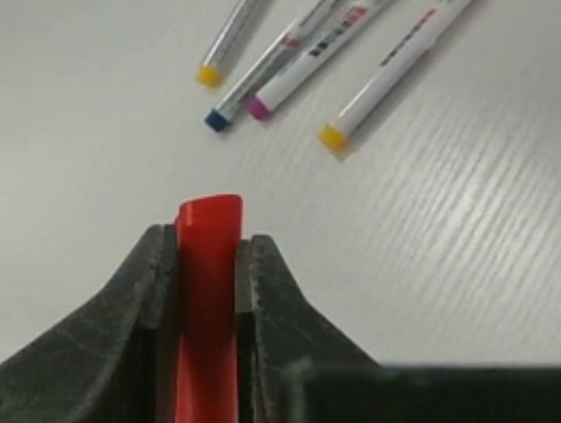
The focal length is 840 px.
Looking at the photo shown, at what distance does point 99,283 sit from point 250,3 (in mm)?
148

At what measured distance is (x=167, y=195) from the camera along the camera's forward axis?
1.243 ft

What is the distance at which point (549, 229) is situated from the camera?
273 millimetres

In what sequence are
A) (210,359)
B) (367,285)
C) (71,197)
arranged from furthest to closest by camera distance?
1. (71,197)
2. (367,285)
3. (210,359)

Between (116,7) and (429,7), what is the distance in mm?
204

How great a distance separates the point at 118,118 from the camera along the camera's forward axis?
42.2 cm

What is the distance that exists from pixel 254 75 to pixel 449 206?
0.120 meters

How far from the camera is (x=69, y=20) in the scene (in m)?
0.490

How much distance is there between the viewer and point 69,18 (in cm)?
49.1

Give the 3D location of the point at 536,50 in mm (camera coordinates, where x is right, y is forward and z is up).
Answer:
(92, 302, 58)

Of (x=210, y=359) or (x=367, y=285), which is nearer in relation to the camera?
(x=210, y=359)

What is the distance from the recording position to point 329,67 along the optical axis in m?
0.356

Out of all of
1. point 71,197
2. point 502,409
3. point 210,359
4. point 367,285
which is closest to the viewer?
point 502,409

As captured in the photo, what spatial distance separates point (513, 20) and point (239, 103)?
124 mm

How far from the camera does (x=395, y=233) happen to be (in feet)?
0.997

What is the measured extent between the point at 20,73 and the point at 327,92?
231 mm

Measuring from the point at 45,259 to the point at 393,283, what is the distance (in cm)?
19.0

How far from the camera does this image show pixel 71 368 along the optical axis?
86 millimetres

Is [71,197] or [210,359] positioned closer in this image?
[210,359]

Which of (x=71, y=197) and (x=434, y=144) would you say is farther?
(x=71, y=197)

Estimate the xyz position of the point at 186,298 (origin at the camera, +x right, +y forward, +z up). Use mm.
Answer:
(-16, 147, -15)

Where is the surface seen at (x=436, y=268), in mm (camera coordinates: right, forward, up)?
(53, 290, -19)

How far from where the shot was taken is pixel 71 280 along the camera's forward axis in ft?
1.283
